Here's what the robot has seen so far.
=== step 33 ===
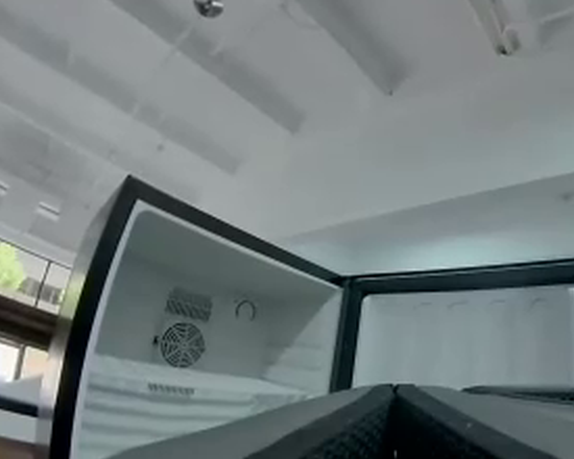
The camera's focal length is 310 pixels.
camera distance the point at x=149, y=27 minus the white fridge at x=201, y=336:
2.44 meters
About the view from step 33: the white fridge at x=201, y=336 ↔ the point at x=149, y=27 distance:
3.60 meters
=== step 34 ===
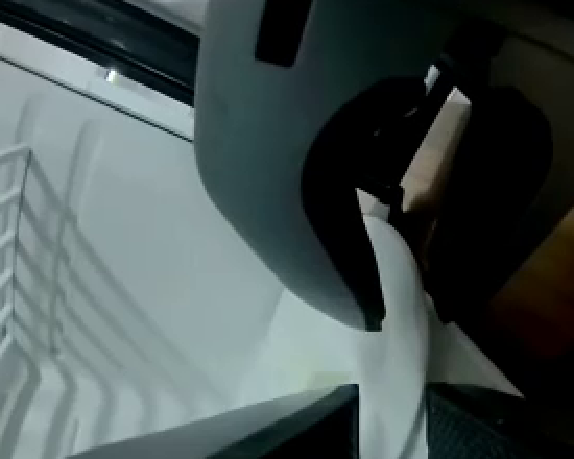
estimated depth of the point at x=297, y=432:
0.06 meters
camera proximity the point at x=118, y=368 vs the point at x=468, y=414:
The point at x=468, y=414
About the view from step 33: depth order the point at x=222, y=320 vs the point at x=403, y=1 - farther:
The point at x=403, y=1
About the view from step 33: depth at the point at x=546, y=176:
1.65 meters
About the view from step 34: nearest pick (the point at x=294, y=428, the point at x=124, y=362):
The point at x=294, y=428
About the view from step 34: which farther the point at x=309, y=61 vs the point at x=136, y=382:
The point at x=136, y=382
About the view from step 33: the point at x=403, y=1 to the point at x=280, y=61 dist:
1.45 meters
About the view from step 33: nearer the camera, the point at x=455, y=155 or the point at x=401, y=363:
The point at x=401, y=363
